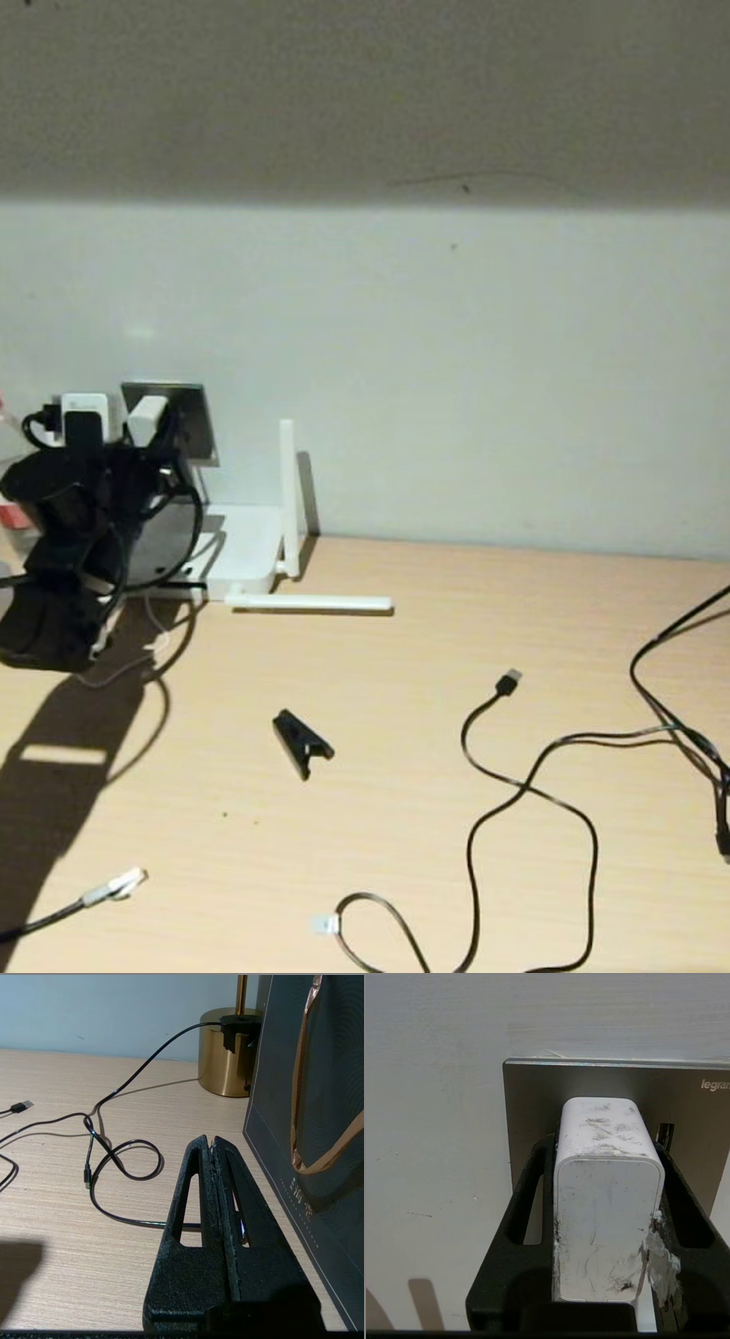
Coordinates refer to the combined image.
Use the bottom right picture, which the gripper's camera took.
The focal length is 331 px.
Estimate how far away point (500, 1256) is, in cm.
7.4
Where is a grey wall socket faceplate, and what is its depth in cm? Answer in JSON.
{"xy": [709, 1127], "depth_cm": 12.9}
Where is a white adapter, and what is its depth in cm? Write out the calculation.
Location: (607, 1212)
Edges: (554, 1197), (659, 1205)
Apparent span = √((659 - 554)² + (1205 - 1197)²) = 105 px
Real span ≈ 3.1 cm
Distance = focal length · real span / apparent span = 331 · 3.1 / 105 = 9.8 cm
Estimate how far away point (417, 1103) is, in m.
0.136
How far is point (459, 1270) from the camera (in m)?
0.179
